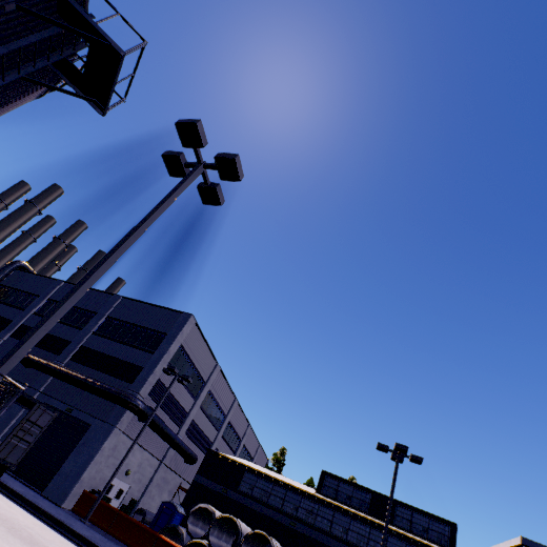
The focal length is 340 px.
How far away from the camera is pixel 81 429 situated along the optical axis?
22.4m

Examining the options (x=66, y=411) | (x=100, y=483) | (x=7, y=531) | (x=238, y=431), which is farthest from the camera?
(x=238, y=431)

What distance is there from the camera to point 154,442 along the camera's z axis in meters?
26.0

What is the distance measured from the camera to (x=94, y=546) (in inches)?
526

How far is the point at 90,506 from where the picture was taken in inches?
748

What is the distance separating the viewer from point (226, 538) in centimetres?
2128

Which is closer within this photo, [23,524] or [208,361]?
[23,524]

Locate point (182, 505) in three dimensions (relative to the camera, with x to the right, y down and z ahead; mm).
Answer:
(-7512, 19099, 25969)

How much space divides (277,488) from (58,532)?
56.0 ft

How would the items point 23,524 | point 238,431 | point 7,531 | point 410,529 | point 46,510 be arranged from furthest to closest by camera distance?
point 238,431 > point 410,529 > point 46,510 > point 23,524 > point 7,531

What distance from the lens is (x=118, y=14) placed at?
989 cm

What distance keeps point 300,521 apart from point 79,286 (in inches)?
1034

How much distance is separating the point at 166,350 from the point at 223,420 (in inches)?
631

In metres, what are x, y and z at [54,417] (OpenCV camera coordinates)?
(-9.27, 6.09, 13.49)

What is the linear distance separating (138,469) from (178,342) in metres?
10.2

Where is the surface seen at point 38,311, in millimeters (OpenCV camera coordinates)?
(-22685, 3824, 31557)

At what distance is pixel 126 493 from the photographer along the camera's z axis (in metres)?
23.9

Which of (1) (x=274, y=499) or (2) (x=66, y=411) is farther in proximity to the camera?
(1) (x=274, y=499)

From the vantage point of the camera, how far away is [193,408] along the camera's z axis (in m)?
30.3

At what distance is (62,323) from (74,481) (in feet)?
48.8

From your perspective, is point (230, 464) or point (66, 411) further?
point (230, 464)

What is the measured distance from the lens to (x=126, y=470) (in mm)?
23474

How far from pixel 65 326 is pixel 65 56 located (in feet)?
83.6
